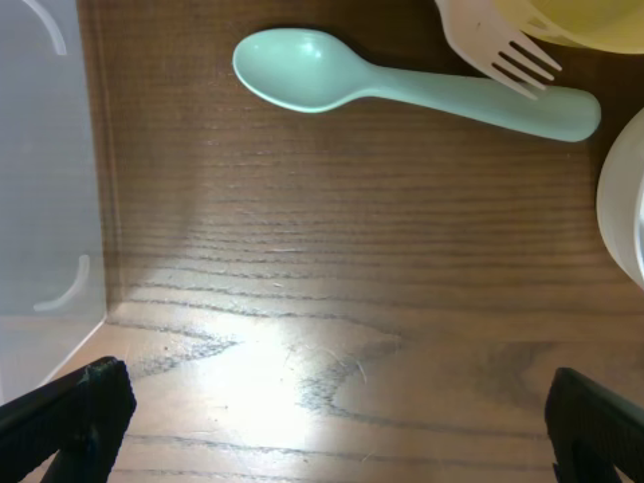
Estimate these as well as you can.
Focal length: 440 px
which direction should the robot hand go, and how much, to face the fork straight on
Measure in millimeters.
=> right by 64, up by 72
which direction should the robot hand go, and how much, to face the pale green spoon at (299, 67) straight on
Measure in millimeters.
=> left by 15, up by 61
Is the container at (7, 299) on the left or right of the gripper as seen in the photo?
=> left
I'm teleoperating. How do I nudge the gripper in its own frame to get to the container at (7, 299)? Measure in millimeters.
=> left by 161, down by 44, forward by 108
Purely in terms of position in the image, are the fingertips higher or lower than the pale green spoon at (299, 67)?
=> lower
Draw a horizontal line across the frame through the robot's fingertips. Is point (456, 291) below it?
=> no
